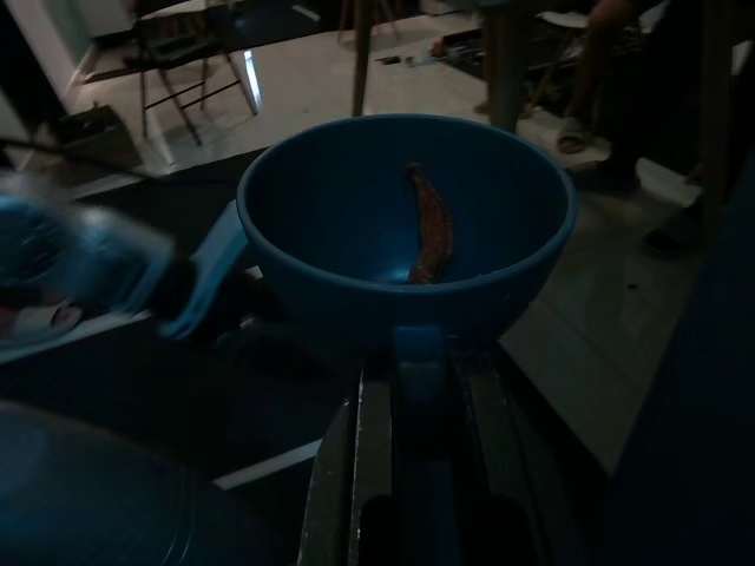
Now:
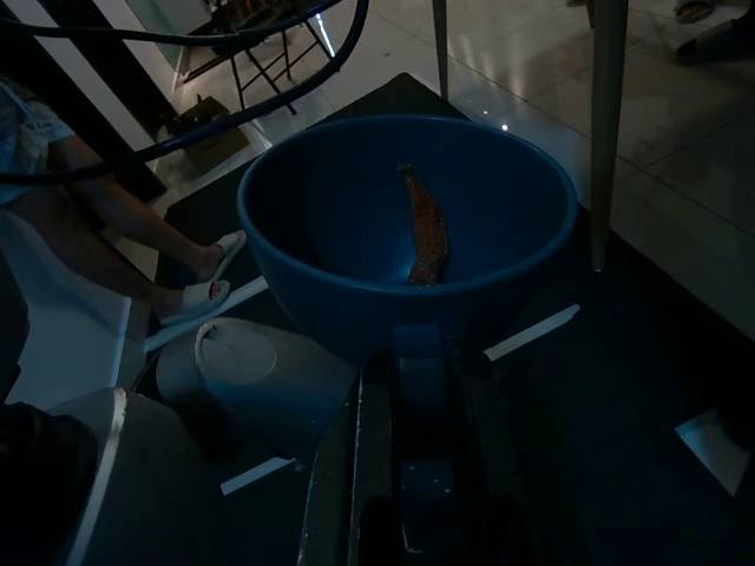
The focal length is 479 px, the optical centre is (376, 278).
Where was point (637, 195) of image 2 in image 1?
hidden
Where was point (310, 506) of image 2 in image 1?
on the gripper
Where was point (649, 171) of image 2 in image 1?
hidden
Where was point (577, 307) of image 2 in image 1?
hidden
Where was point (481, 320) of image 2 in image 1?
on the gripper
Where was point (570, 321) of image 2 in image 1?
hidden
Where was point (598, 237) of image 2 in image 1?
hidden
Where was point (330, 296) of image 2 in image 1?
on the gripper
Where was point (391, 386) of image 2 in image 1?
on the gripper
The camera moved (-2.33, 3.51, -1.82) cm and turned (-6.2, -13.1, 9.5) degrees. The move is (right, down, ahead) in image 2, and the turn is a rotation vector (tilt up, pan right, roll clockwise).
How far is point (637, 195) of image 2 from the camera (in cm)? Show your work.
In image 1: hidden, so can't triangulate
Depth ~ 104.7 cm
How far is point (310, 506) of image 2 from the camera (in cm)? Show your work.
In image 1: it moves with the camera, so can't triangulate
Depth ~ 6.7 cm
